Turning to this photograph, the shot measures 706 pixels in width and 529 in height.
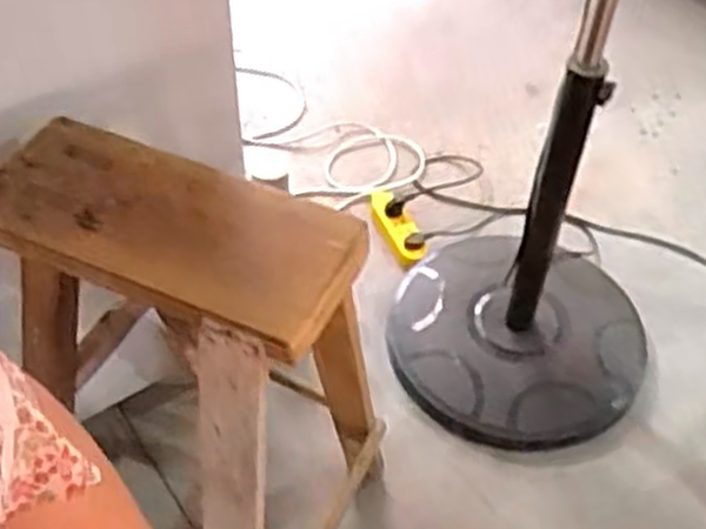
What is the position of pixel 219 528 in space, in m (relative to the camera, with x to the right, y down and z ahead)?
(-0.128, 0.254, 0.876)

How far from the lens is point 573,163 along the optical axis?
1.389 metres

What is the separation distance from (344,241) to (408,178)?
43.20 inches

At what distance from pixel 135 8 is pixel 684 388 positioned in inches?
46.62

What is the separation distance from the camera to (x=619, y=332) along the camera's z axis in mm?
1624

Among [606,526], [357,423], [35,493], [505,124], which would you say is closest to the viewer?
[35,493]

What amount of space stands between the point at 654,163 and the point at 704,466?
30.02 inches

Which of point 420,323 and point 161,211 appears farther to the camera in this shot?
point 420,323

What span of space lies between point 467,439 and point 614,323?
0.357 metres

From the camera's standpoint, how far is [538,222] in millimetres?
1530

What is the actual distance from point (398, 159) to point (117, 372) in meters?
0.877

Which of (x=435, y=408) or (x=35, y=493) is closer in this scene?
(x=35, y=493)

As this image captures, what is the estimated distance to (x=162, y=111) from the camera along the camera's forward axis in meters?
0.967

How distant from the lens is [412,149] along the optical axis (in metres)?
1.918

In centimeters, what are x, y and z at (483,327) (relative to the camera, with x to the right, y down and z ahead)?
(22.8, 11.0, 161.9)

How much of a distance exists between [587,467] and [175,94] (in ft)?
3.024

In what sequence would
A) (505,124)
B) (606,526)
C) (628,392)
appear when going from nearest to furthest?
1. (606,526)
2. (628,392)
3. (505,124)

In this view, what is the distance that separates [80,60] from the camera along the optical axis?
902mm

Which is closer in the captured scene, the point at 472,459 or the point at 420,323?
the point at 472,459

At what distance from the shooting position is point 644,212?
6.430 feet

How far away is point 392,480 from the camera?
141.0 cm

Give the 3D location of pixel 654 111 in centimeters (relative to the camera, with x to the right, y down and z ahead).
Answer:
(72.4, -36.9, 223.5)

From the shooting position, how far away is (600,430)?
5.001 feet
